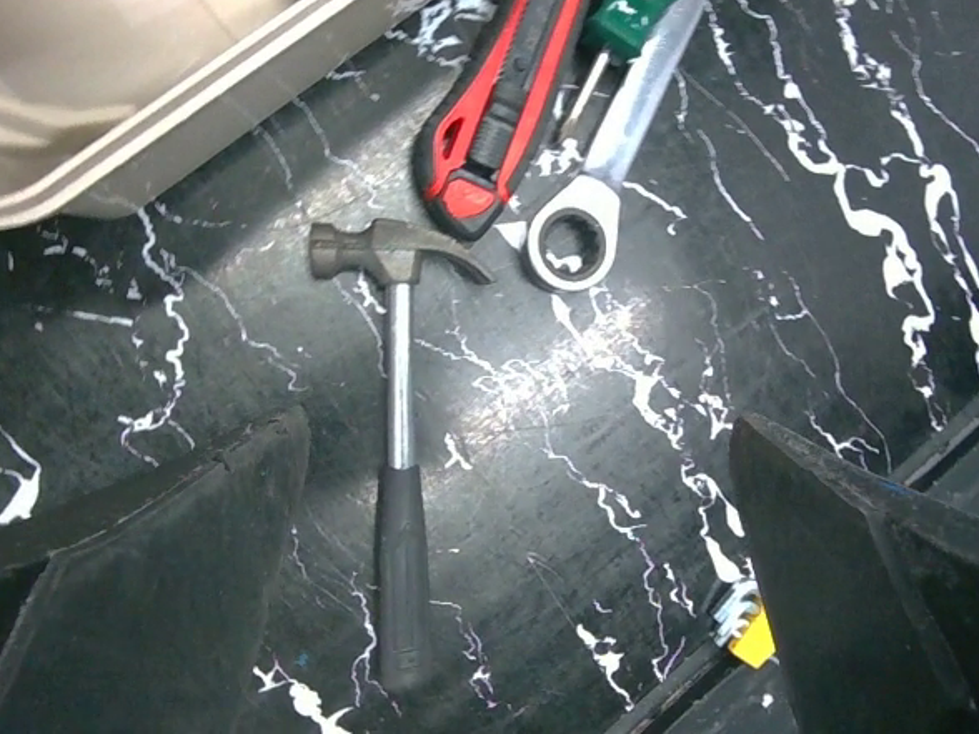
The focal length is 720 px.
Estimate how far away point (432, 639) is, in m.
0.267
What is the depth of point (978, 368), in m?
0.352
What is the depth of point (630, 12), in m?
0.260
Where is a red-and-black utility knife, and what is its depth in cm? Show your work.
Location: (488, 127)
Edges: (470, 57), (554, 97)
Apparent size = √((554 − 470)² + (97 − 57)²) = 93 px
True size ≈ 3.3 cm
Depth = focal length × true size ÷ apparent size = 720 × 3.3 ÷ 93 = 25.5 cm
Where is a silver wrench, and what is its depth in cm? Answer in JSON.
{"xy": [581, 208], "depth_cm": 27.4}
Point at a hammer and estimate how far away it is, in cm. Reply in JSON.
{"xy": [385, 250], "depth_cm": 24.6}
